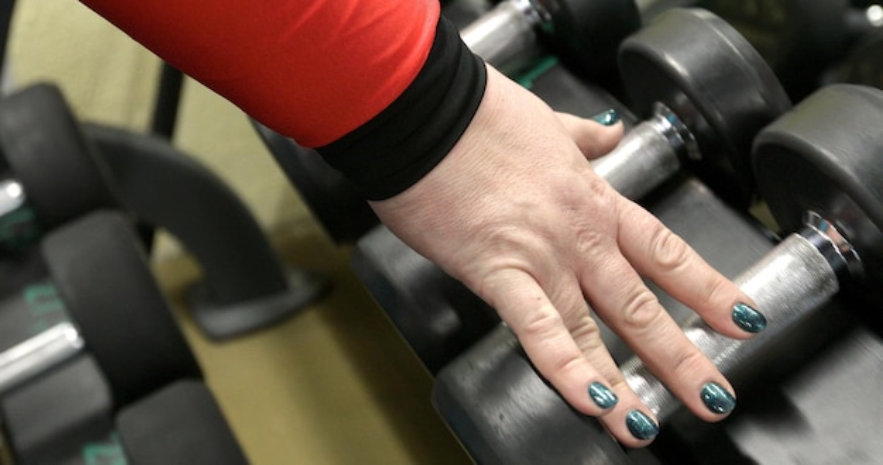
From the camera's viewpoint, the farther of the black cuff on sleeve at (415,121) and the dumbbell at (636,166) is the dumbbell.
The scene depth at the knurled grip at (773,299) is 24.0 in.
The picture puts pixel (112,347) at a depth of 28.1 in.
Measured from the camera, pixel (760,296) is 24.0 in away.
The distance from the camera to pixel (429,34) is 23.2 in.
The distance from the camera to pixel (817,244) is 24.7 in.
